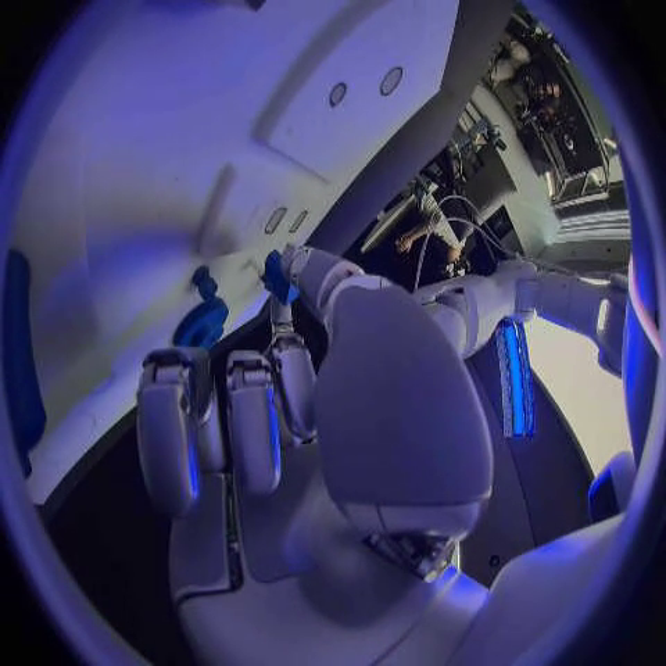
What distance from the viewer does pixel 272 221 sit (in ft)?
0.440

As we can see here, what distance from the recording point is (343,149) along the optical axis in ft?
0.396

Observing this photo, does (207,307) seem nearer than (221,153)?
No

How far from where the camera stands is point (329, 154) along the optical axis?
11.6 centimetres

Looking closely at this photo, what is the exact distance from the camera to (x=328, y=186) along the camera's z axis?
16.0cm

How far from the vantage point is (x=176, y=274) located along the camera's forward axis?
0.306 feet

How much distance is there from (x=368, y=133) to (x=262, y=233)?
0.372 feet

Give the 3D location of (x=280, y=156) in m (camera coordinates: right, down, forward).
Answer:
(-0.027, -0.082, 0.088)

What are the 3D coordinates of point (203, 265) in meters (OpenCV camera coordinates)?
(-0.088, -0.038, 0.112)

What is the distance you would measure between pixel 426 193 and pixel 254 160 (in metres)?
1.414

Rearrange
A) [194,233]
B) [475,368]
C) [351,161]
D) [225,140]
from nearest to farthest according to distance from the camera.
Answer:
[225,140], [194,233], [351,161], [475,368]

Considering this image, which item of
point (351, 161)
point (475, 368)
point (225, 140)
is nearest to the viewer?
point (225, 140)

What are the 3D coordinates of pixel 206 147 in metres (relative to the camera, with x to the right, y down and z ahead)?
(-0.049, -0.059, 0.051)

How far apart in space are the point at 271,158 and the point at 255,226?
46 millimetres

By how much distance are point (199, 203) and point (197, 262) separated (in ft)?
0.142

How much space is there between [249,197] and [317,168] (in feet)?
0.188

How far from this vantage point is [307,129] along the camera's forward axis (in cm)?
8.1

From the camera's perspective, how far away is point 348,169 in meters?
0.159

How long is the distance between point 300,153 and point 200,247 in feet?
0.252

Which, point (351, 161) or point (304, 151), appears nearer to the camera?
point (304, 151)

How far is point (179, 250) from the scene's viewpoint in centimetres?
8.3

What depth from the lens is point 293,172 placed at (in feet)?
0.355

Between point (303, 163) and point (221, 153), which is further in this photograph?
point (303, 163)
